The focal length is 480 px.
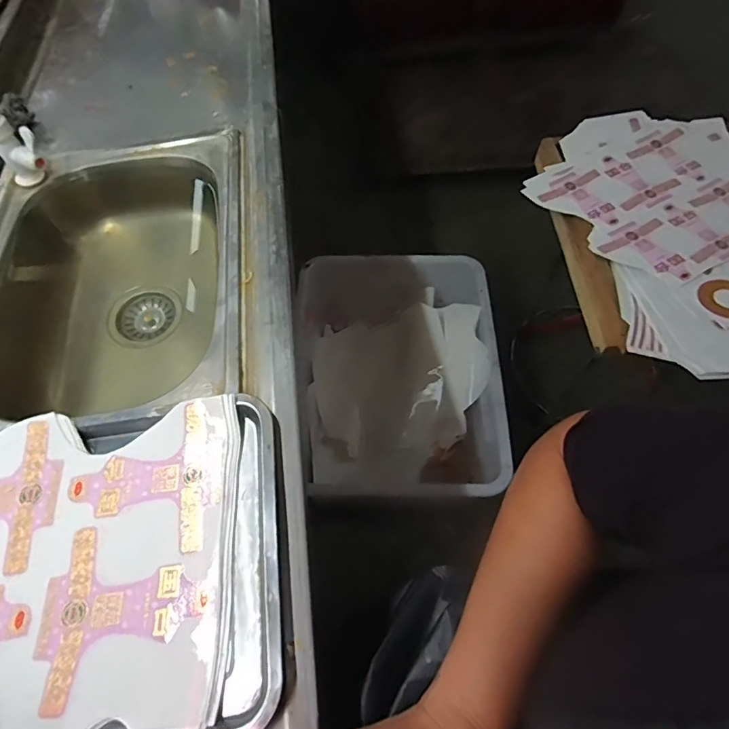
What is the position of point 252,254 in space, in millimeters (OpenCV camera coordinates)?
(-139, -137, 598)

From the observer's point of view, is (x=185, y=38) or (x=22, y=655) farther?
(x=185, y=38)

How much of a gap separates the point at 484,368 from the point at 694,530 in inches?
18.19

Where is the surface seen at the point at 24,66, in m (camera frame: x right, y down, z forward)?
(-0.634, -0.556, 0.898)

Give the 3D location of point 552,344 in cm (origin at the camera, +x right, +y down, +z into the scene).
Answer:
(51.0, -5.4, 131.0)

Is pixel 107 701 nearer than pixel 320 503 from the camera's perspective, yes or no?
Yes

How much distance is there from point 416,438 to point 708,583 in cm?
54.8

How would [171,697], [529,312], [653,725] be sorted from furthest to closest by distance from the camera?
1. [529,312]
2. [171,697]
3. [653,725]

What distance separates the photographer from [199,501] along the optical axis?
1.472 ft

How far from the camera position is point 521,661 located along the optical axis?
30.7 centimetres

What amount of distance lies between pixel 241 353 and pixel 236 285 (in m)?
0.094

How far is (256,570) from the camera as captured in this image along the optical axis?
412 millimetres

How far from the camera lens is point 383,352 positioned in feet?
3.518

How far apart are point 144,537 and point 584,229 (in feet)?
2.706

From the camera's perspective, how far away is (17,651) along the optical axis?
0.393 m

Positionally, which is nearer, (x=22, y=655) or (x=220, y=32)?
(x=22, y=655)

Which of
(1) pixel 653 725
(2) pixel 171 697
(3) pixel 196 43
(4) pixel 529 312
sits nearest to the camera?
(1) pixel 653 725

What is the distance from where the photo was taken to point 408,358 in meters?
1.048

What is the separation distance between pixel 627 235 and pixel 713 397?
31.5 centimetres

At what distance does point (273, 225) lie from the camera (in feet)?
2.033

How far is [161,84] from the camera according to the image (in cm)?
82.6

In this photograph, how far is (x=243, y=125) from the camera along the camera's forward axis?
0.740 meters

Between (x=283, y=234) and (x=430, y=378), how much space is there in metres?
0.519
